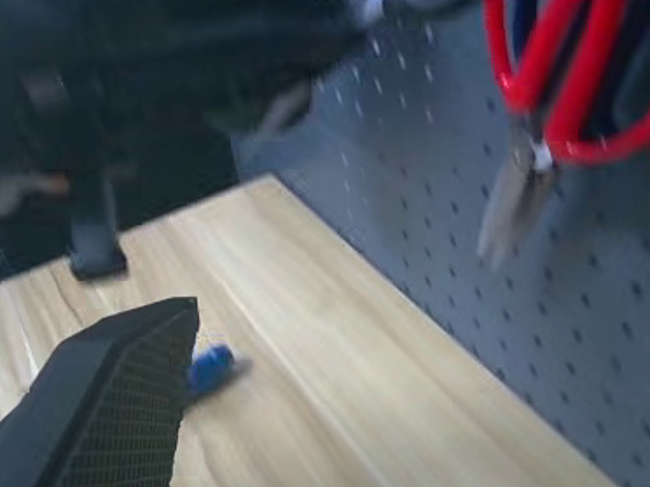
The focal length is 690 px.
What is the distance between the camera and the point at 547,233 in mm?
307

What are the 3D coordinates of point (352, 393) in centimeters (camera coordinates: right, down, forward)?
(1.6, 9.0, 41.0)

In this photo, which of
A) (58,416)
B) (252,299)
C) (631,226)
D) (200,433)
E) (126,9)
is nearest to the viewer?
(58,416)

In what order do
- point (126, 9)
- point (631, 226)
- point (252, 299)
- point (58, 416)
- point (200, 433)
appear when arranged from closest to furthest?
point (58, 416) → point (126, 9) → point (631, 226) → point (200, 433) → point (252, 299)

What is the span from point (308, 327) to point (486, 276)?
139 millimetres

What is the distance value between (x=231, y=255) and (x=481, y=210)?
0.242 m

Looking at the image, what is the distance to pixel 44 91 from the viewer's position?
171 millimetres

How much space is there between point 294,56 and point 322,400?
0.264m

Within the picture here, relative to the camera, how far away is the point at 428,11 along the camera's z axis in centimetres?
16.4

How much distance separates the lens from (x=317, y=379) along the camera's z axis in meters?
0.422

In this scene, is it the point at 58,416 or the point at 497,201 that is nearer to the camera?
the point at 58,416

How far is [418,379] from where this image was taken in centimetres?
41.1

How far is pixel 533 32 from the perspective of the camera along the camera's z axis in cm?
23.7

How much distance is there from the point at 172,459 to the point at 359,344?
35.2 centimetres

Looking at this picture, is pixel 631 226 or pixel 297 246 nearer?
pixel 631 226

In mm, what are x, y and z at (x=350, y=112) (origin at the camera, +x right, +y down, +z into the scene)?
(17, -84, 442)

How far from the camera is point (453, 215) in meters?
0.376

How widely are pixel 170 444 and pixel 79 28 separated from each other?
0.115m

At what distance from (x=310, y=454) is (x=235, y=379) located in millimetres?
77

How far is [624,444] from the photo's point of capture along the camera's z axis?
32.0cm

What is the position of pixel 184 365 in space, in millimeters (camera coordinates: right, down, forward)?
(-20, 17, 99)

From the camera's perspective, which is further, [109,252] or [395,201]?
[395,201]

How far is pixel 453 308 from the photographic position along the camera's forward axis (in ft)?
1.372
